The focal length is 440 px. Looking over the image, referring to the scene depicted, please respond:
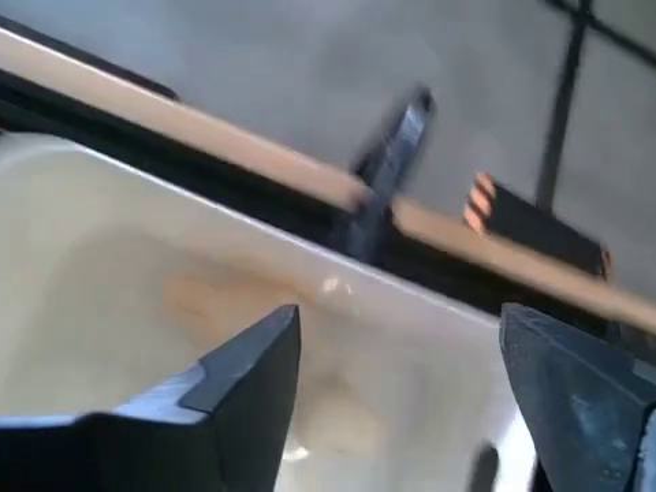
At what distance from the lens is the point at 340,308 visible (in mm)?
182

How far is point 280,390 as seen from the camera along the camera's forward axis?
0.086 meters

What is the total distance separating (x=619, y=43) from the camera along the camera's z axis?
57.20 inches

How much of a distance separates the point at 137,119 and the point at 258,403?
6.92 inches

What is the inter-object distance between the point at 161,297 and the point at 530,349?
16.3 centimetres

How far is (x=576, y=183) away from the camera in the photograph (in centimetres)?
129.2

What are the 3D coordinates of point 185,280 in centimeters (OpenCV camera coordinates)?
(-6.2, 1.5, 20.0)

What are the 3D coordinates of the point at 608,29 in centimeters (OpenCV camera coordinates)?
(97.6, -75.5, 145.5)

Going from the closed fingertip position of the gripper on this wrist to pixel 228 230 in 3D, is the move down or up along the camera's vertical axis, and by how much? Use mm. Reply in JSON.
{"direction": "up", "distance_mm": 24}

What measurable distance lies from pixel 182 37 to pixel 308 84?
1.029 feet

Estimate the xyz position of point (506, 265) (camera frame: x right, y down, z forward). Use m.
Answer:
(0.100, 0.011, 0.240)

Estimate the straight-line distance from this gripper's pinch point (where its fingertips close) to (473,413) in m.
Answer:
0.095

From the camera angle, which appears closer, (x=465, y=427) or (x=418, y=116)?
(x=465, y=427)

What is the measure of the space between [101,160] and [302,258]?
66mm

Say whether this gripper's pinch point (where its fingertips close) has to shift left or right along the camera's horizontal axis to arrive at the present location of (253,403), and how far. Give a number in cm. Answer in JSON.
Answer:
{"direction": "left", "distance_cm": 3.2}

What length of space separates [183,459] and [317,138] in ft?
3.646

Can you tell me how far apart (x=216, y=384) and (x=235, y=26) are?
122.7 cm

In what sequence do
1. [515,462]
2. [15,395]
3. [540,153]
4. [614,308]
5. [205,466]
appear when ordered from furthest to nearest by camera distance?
1. [540,153]
2. [614,308]
3. [15,395]
4. [515,462]
5. [205,466]

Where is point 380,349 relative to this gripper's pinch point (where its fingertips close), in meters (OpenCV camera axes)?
(0.005, 0.029, 0.100)

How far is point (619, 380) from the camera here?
0.064 m

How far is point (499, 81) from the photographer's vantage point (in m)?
1.295

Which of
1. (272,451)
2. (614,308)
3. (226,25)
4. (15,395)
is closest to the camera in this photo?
(272,451)

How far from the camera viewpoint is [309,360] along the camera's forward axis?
19.2 cm

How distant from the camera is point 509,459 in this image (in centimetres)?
16.2

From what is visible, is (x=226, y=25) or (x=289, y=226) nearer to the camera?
(x=289, y=226)

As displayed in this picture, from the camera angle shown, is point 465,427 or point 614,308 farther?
point 614,308

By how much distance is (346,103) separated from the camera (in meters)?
1.158
